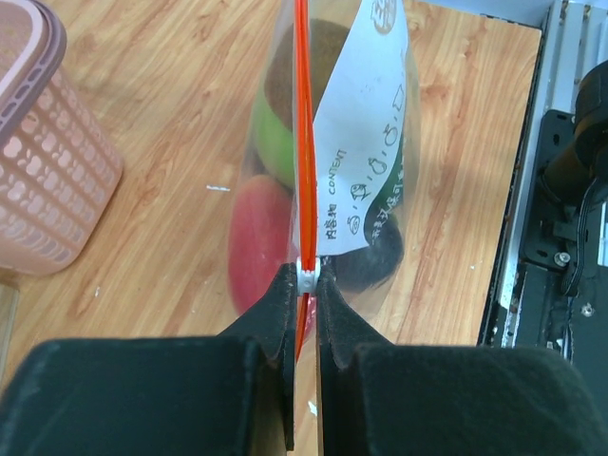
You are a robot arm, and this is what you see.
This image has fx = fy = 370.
the point at <218, 114> depth: 444 mm
viewer distance to the point at <138, 171>: 413 mm
depth at the point at <97, 46>: 491 mm
the point at <524, 97>/the point at <403, 305> farther from lens: the point at <524, 97>
depth to the point at <143, 300>: 355 mm
range to the point at <211, 298>: 356 mm
the point at <218, 114> / the point at <143, 300> distance: 231 mm
